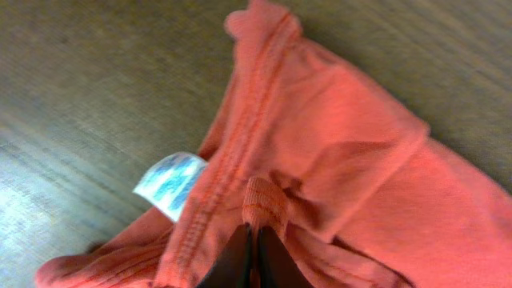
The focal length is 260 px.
Is the tool tip left of the small white label? True or false?
false
What is the projected distance from the fingertips to the small white label along the approach direction?
3.2 cm
